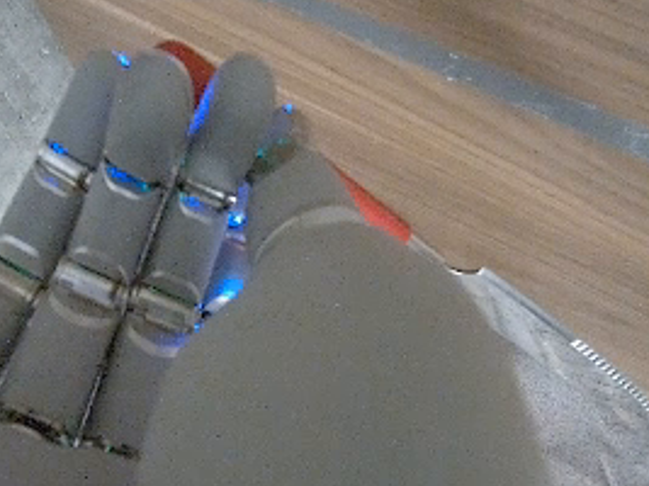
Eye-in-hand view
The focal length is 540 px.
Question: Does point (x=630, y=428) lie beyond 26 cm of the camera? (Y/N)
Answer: Y

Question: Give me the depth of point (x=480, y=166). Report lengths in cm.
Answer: Roughly 36 cm from the viewpoint.

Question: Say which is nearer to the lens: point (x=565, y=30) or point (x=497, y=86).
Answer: Point (x=565, y=30) is closer to the camera.

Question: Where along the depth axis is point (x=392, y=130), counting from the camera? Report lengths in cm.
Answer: Roughly 37 cm.

